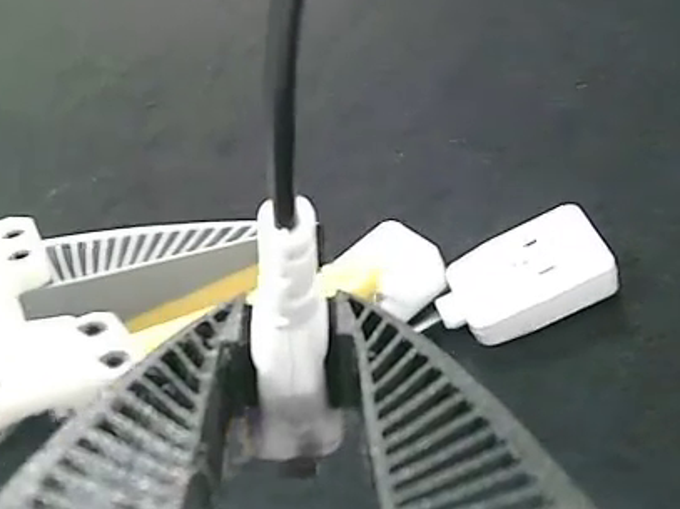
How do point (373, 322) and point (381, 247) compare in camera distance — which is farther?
point (381, 247)

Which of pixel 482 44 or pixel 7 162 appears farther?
pixel 7 162

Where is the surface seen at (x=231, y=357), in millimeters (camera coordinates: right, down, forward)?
(-17, 16, 117)

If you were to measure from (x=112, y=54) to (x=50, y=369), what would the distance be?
14.50 inches

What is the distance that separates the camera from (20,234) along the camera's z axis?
163mm

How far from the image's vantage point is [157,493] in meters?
0.087

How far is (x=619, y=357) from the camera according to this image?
24.3cm

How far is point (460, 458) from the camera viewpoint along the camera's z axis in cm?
9.3

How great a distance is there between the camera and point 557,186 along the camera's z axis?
0.289 m

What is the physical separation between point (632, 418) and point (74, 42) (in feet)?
1.295

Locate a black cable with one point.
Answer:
(291, 22)

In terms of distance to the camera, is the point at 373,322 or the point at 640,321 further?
the point at 640,321

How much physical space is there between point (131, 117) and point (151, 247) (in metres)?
0.253

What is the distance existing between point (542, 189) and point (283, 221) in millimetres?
201

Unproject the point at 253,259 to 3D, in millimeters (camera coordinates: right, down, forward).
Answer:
(-20, 1, 173)

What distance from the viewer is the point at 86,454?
9.2 centimetres

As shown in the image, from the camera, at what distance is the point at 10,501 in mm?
85

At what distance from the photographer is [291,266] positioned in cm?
11.2
